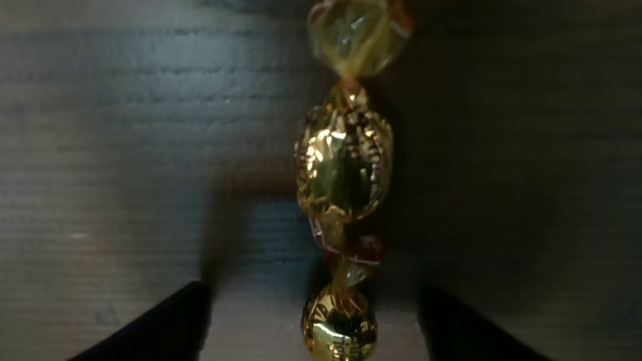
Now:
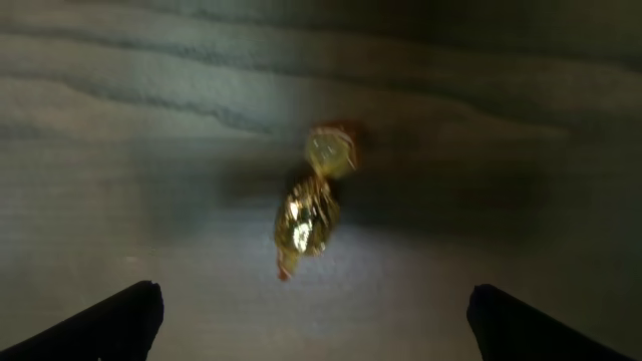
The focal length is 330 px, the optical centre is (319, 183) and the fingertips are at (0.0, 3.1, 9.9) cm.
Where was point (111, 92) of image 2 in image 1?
out of view
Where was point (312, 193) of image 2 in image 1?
[343, 110]
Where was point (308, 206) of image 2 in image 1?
[337, 132]
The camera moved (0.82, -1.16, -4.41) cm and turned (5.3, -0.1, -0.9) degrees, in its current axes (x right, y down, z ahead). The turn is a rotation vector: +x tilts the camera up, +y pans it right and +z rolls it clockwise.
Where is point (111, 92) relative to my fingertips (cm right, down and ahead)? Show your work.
Match in image 1: out of view, so can't triangulate
Depth by eye ≈ 10.8 cm
Right of the camera = (x − centre x) × depth ÷ focal length = (111 − 319) × 10.8 ÷ 330 = -6.8 cm
Down from the camera = (y − centre y) × depth ÷ focal length = (92 − 183) × 10.8 ÷ 330 = -3.0 cm
Offset = (right, down, depth) − fingertips = (-6.8, -3.0, 10.8) − (0.0, 3.1, 9.9) = (-6.8, -6.1, 0.9) cm
Is that point where the fingertips would close? no
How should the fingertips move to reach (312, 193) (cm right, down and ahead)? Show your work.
Match in image 1: (343, 110)
Lens distortion: small
With the camera's turn undone = (343, 110) rotated by (-5.3, 0.1, 0.9) degrees = (344, 142)
Disparity in y = 142 − 193 = -51 px
Pixels from centre = 142 − 183 = -41 px
Depth = (focal length × move down − pixels from centre × move ahead) ÷ disparity = (330 × (-1.16) − (-41) × (-4.41)) ÷ (-51) = (-382.8 − 180.81) ÷ (-51) = -563.61 ÷ (-51) = 11.1 cm
Right of the camera = (x − centre x) × depth ÷ focal length = (312 − 319) × 11.1 ÷ 330 = -0.2 cm
Down from the camera = (y − centre y) × depth ÷ focal length = (193 − 183) × 11.1 ÷ 330 = 0.3 cm
Offset = (right, down, depth) − fingertips = (-0.2, 0.3, 11.1) − (0.0, 3.1, 9.9) = (-0.2, -2.8, 1.2) cm
Is that point where the fingertips would close? no
